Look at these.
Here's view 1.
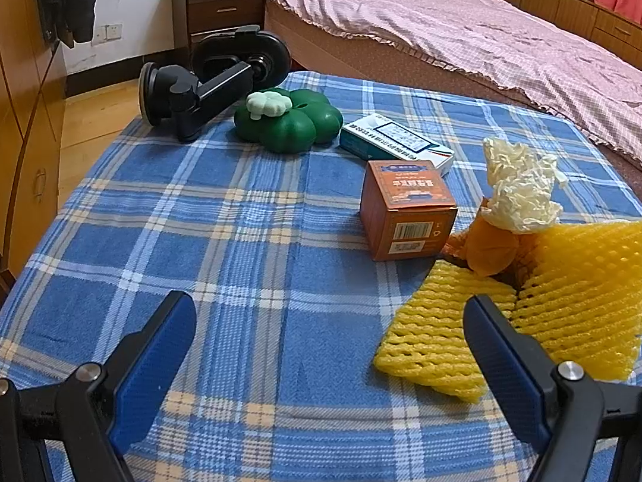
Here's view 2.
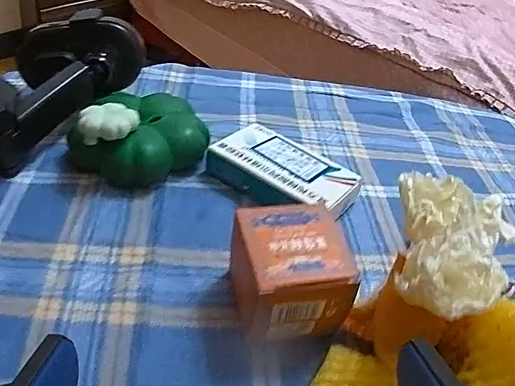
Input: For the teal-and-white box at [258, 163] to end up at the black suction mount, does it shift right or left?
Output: left
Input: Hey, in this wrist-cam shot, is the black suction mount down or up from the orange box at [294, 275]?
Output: up
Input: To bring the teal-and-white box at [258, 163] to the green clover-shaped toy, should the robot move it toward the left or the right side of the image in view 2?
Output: left
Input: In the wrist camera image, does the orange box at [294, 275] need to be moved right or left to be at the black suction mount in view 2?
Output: left
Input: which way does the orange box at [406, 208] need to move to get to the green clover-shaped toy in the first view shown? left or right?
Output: left
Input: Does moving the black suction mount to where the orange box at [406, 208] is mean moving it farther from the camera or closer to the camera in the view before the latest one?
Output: closer
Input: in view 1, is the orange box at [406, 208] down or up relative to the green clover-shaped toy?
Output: down
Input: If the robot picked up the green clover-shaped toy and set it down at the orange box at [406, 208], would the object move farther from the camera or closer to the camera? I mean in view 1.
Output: closer
